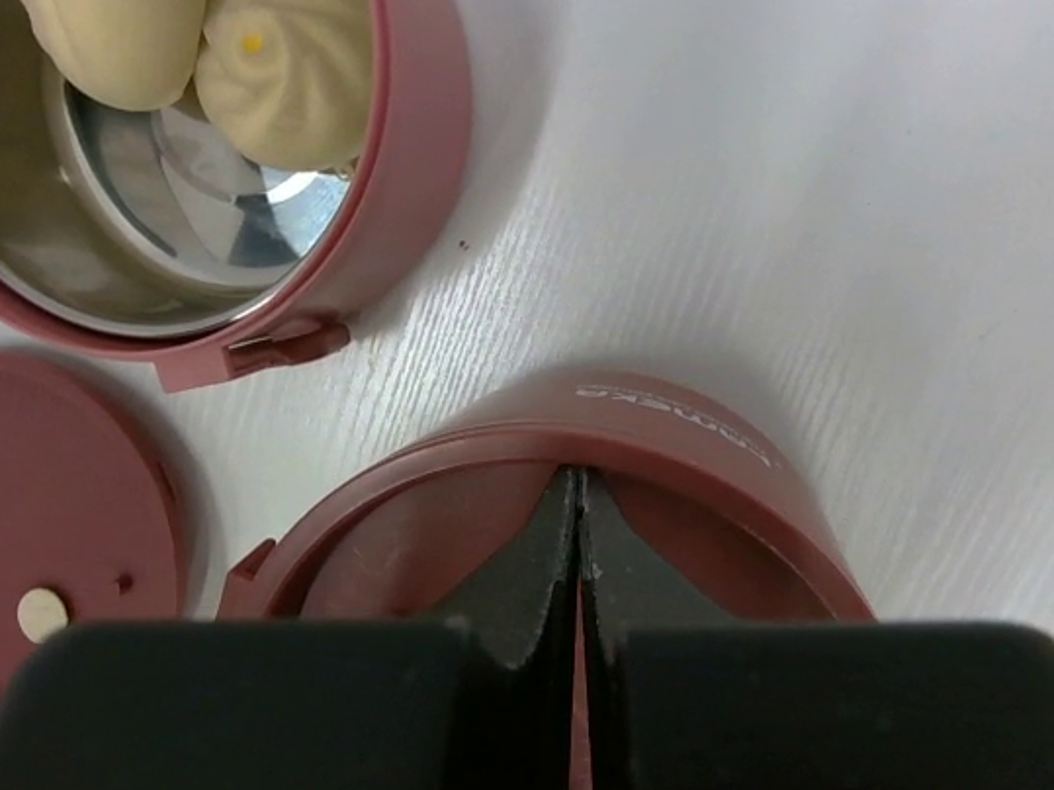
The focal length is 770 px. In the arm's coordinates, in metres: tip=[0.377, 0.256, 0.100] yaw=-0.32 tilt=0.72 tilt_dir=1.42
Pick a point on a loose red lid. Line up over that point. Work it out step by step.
Loose red lid: pixel (51, 534)
Spot straight below the gripper: (620, 400)
Error right in the picture ≈ -0.206 m
Error up in the picture ≈ -0.052 m
Picture right, in the arm's axes = (cos(yaw), sin(yaw)) = (cos(-0.32), sin(-0.32)) = (0.949, -0.315)
Picture up, in the arm's axes = (-sin(yaw), cos(yaw)) = (0.315, 0.949)
Move = error right × picture right + error up × picture up = -0.206 × (0.949, -0.315) + (-0.052) × (0.315, 0.949) = (-0.212, 0.016) m
New position = tip + move = (0.377, 0.256) + (-0.212, 0.016) = (0.165, 0.272) m
Distance to move = √((-0.212)² + 0.016²) = 0.213 m
Lined up before moving (within 0.02 m)? 0.213 ≥ 0.02, so no
